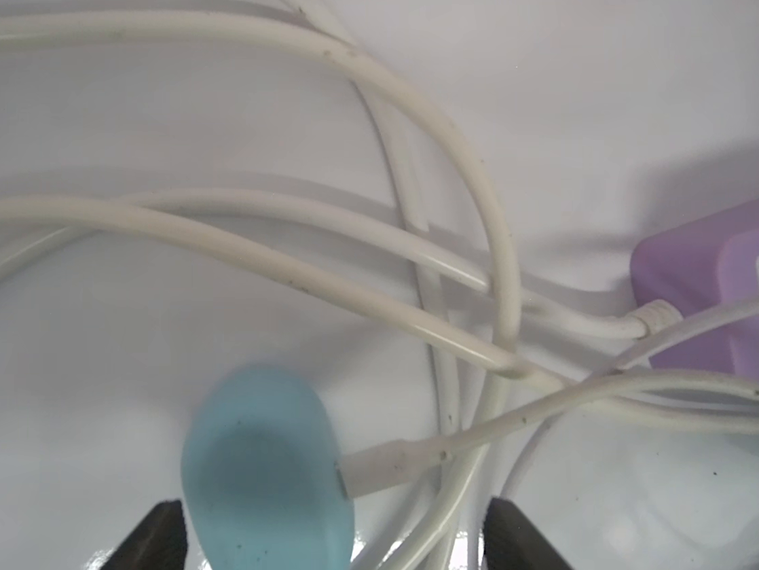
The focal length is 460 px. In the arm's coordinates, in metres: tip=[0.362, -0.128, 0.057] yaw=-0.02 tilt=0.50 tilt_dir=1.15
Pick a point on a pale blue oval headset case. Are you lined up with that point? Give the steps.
Pale blue oval headset case: pixel (270, 494)
Where the gripper would land: (321, 488)
Gap right in the image ≈ -0.013 m
Gap up in the image ≈ 0.000 m
Image right, in the arm's axes = (cos(yaw), sin(yaw)) = (cos(-0.02), sin(-0.02)) = (1.000, -0.020)
Image up, in the arm's axes = (-sin(yaw), cos(yaw)) = (0.020, 1.000)
Move = gap right × image right + gap up × image up = -0.013 × (1.000, -0.020) + 0.000 × (0.020, 1.000) = (-0.013, 0.000) m
New position = tip + move = (0.362, -0.128) + (-0.013, 0.000) = (0.349, -0.128) m
Length of the move = √((-0.013)² + 0.000²) = 0.013 m
Lined up (within 0.02 m)? 0.013 < 0.02, so yes
